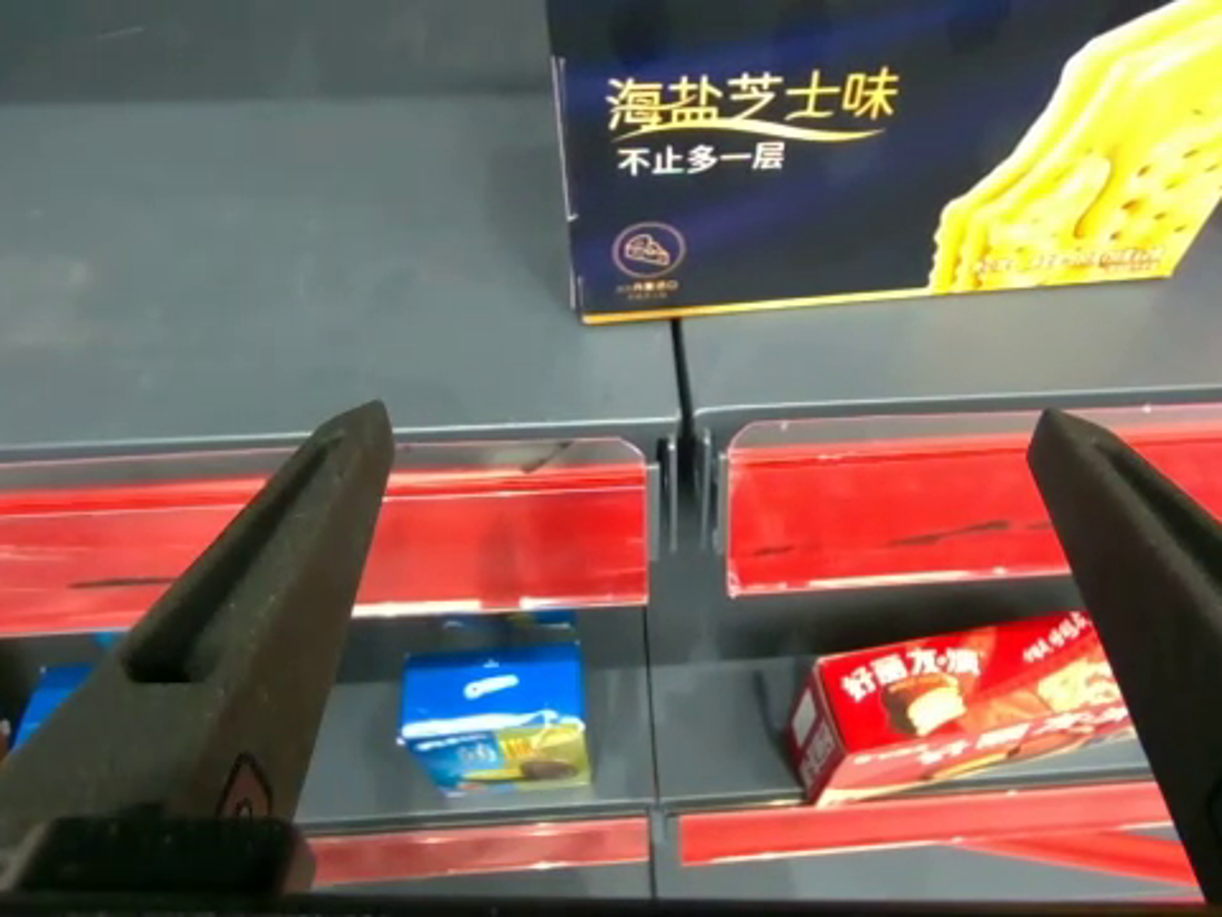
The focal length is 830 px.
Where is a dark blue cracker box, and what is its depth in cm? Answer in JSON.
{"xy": [495, 729], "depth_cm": 43.3}
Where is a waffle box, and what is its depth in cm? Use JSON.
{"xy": [833, 151], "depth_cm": 17.6}
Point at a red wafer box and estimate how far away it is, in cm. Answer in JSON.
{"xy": [920, 711], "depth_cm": 44.0}
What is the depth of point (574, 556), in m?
0.200
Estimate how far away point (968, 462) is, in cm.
19.2
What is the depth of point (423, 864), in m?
0.512
